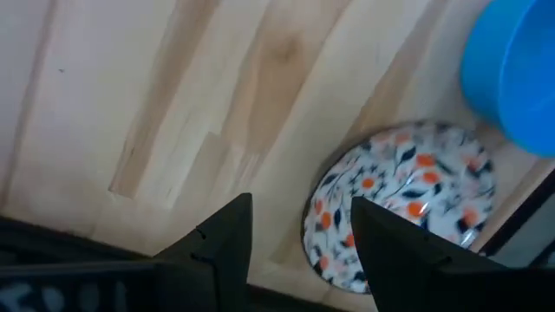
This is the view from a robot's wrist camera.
Query: how much to move the arm left or right and up or down so it lines up with the plain blue mini bowl near (521, 95)
Use millimeters.
Result: right: 148, up: 32
Query: Approach-axis distance from fingertips to the plain blue mini bowl near (521, 95), please. Use millimeters.
Result: 90
